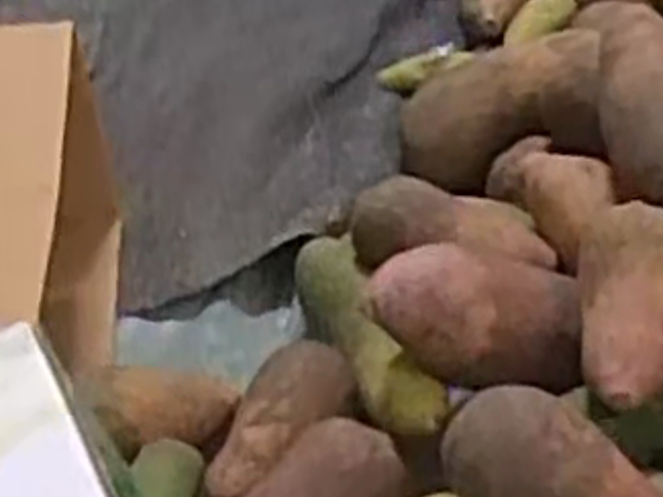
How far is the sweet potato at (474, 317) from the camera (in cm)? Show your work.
Edges: (373, 317), (580, 317)
Real size: about 12.5 cm
Size in the image = 580 - 373 = 207 px
Focal length: about 1330 px
Depth = focal length * real size / size in the image = 1330 * 12.5 / 207 = 80.3 cm
